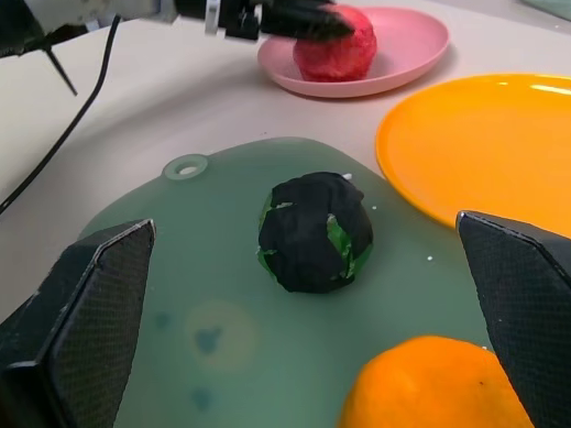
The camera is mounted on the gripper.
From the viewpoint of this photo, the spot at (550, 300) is 7 cm away.
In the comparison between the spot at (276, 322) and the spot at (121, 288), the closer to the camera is the spot at (121, 288).
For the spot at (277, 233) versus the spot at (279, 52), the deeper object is the spot at (279, 52).
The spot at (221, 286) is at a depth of 25 cm.
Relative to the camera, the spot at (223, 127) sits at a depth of 39 cm.
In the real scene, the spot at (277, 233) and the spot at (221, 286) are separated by 6 cm, point to point.
